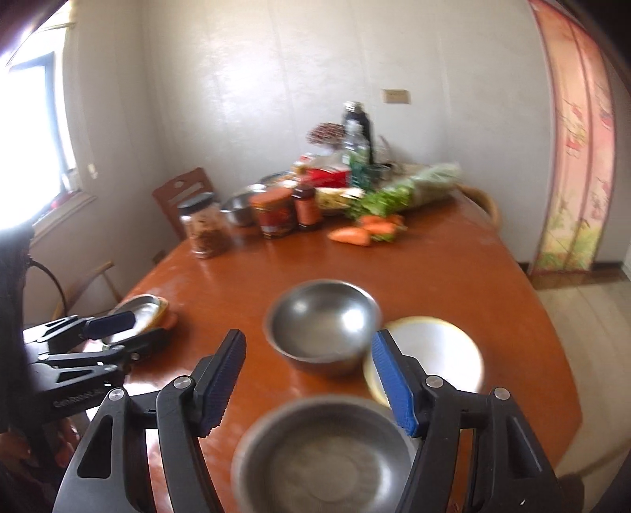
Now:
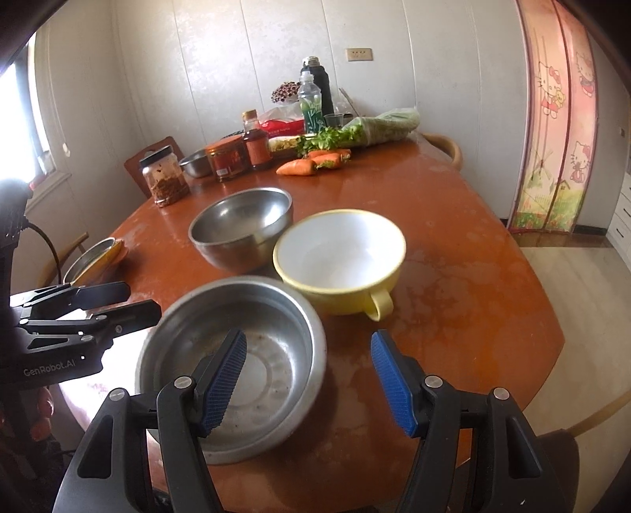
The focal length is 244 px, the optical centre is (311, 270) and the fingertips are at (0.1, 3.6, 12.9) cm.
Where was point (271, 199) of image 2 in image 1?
[350, 298]
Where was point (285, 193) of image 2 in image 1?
[363, 292]
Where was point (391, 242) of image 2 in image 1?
[466, 356]
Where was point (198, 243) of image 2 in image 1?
[279, 350]
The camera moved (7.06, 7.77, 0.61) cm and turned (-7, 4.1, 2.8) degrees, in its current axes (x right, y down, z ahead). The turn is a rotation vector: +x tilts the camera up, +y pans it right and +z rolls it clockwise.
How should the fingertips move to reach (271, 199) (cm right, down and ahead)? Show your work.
Match in image 1: (350, 298)
Lens distortion: small
Without the rotation = (350, 298) rotated by (7, -4.1, -2.8) degrees = (333, 266)
Disparity in y = 266 − 199 = 67 px
Pixels from centre = 266 − 270 = -4 px
Depth = (focal length × move down − pixels from centre × move ahead) ÷ disparity = (244 × 7.77 − (-4) × 0.61) ÷ 67 = (1895.88 − (-2.44)) ÷ 67 = 1898.32 ÷ 67 = 28.3 cm
Right of the camera ≈ -4.8 cm
Down from the camera ≈ -8.5 cm
From the fingertips = (right, down, depth) − fingertips = (-4.8, -8.5, 28.3) − (0.1, 3.6, 12.9) = (-4.9, -12.1, 15.4) cm
Between the fingers? no
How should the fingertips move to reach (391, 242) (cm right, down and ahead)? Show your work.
Match in image 1: (466, 356)
Lens distortion: too large to triangulate
Estimated depth ≈ 20.7 cm
Right of the camera ≈ 7.1 cm
Down from the camera ≈ -2.4 cm
From the fingertips = (right, down, depth) − fingertips = (7.1, -2.4, 20.7) − (0.1, 3.6, 12.9) = (7.0, -6.0, 7.8) cm
Between the fingers? no
